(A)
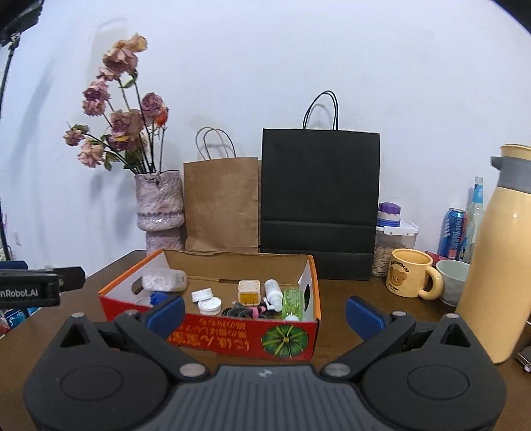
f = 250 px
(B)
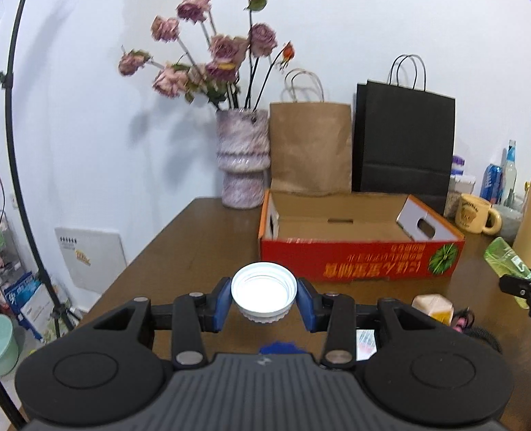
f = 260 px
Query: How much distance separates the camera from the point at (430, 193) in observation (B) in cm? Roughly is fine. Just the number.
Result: 55
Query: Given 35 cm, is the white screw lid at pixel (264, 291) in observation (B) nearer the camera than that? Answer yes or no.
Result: yes
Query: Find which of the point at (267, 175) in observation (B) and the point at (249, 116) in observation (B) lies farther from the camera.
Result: point at (267, 175) in observation (B)
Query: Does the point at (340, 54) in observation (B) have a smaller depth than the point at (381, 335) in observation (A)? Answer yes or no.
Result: no
